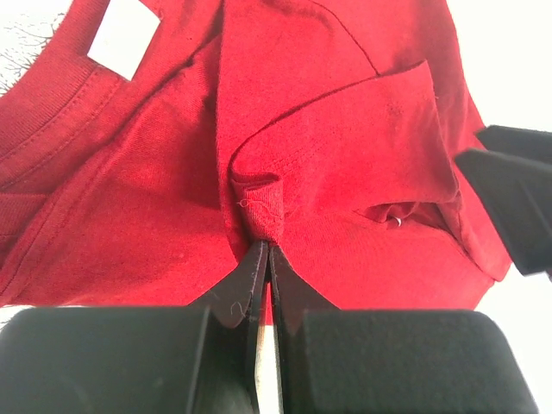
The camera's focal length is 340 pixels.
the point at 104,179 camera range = 13.5cm
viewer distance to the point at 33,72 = 11.6cm
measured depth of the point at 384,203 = 22.8cm
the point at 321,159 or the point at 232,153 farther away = the point at 321,159
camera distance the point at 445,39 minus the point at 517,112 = -14.8cm
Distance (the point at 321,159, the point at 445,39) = 11.2cm
